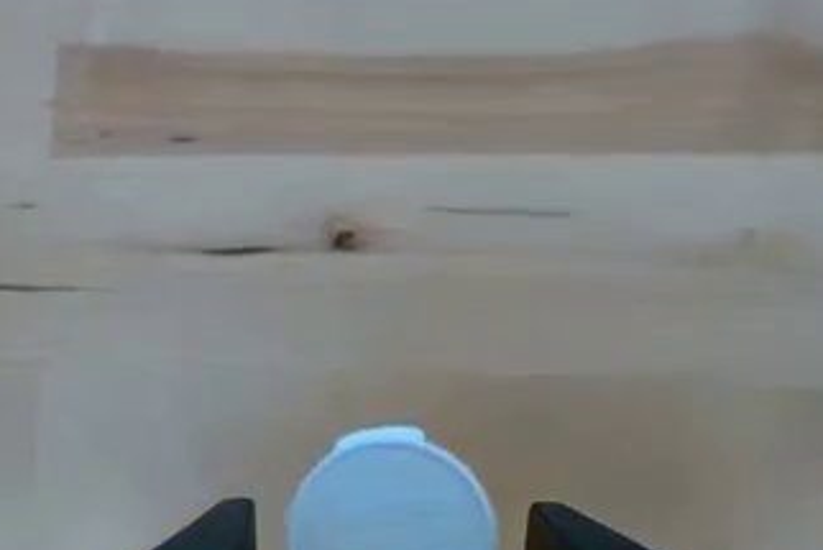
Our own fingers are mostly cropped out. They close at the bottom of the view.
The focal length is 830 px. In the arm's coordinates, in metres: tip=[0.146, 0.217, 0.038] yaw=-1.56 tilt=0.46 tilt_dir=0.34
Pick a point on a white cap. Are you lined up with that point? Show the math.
White cap: pixel (389, 520)
Spot straight below the gripper: (407, 543)
Gap right in the image ≈ -0.002 m
Gap up in the image ≈ 0.003 m
Image right, in the arm's axes = (cos(yaw), sin(yaw)) = (cos(-1.56), sin(-1.56)) = (0.011, -1.000)
Image up, in the arm's axes = (-sin(yaw), cos(yaw)) = (1.000, 0.011)
Move = gap right · image right + gap up · image up = -0.002 · (0.011, -1.000) + 0.003 · (1.000, 0.011) = (0.003, 0.002) m
Goal = tip + move = (0.146, 0.217) + (0.003, 0.002) = (0.149, 0.219) m
Length of the move = √(0.003² + 0.002²) = 0.004 m
Lined up (within 0.02 m)? 0.004 < 0.02, so yes
